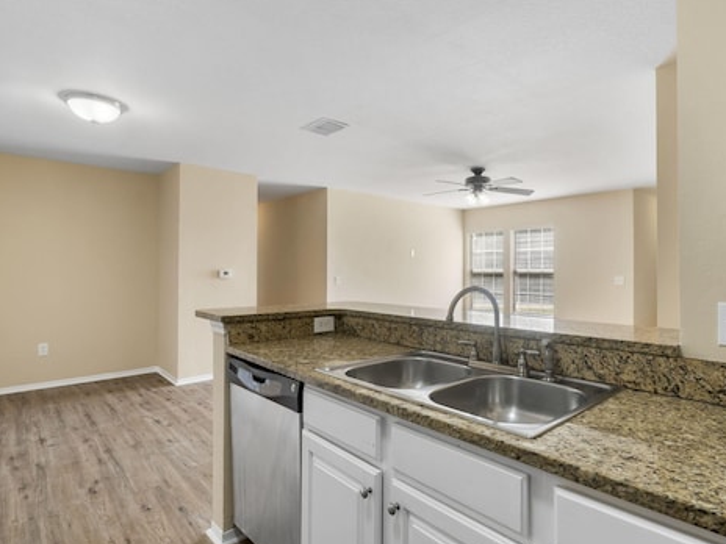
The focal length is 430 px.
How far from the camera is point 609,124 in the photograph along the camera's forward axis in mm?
3464

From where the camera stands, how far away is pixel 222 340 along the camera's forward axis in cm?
212

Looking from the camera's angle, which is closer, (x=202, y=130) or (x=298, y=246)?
(x=202, y=130)

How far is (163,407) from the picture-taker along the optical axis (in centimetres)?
417

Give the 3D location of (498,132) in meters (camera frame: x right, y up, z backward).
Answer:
(1.21, 1.24, -3.75)

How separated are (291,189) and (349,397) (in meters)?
5.63

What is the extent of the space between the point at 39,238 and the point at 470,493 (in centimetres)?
541

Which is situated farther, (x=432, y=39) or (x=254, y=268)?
(x=254, y=268)

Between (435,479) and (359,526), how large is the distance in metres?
0.40

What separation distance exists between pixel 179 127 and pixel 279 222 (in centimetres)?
387

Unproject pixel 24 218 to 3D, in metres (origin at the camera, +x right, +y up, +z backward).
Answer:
(-3.50, 0.56, -4.82)

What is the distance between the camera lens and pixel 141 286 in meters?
5.46

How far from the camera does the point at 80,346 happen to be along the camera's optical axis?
5123mm

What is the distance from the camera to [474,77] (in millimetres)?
2683

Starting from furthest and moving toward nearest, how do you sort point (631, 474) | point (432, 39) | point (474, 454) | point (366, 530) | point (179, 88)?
point (179, 88)
point (432, 39)
point (366, 530)
point (474, 454)
point (631, 474)

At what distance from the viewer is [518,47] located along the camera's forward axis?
2.30 metres

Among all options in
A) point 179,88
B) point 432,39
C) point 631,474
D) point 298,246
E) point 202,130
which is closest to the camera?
point 631,474

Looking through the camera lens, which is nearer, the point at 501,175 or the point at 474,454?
the point at 474,454

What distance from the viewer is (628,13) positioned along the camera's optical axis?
1954mm

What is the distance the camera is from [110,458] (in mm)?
3096

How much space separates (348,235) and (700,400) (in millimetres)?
5774

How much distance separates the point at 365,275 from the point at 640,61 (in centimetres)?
497

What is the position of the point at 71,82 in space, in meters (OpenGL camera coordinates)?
(-1.81, 1.19, -2.88)
